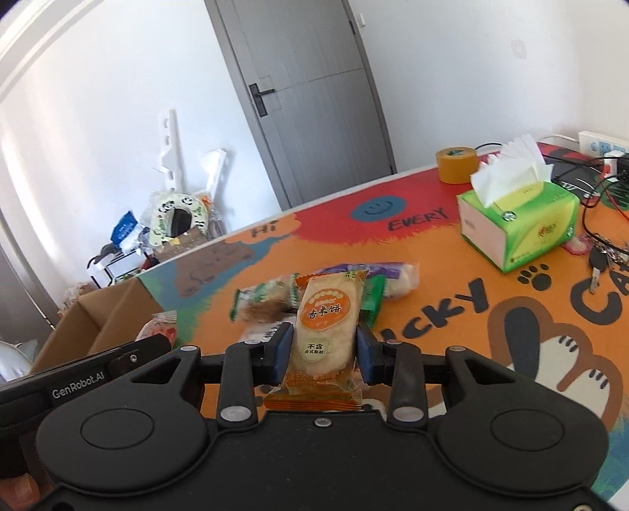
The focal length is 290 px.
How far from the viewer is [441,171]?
499 mm

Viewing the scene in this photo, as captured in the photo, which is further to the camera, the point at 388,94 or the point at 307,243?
the point at 388,94

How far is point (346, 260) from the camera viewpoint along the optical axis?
389 millimetres

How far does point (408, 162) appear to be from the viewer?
1.73 m

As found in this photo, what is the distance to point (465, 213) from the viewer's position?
316mm

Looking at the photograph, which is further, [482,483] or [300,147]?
[300,147]

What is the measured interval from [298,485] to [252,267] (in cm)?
42.8

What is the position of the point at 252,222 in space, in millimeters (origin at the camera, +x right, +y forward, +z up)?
(-497, 2044, 271)

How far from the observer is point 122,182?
5.624 feet

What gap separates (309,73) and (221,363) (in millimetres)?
1956

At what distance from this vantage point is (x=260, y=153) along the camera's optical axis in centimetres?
182.1

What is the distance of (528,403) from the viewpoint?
0.169ft

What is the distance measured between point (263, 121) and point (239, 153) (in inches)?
10.35

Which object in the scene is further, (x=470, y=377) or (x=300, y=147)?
(x=300, y=147)

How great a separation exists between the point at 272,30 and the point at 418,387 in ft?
6.68

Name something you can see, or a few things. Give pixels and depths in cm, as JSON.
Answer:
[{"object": "orange rice-cracker packet", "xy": [324, 334], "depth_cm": 12.9}]

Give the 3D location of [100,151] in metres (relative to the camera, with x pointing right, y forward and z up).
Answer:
(-1.588, 1.563, 0.778)

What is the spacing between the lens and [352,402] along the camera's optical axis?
0.11 m
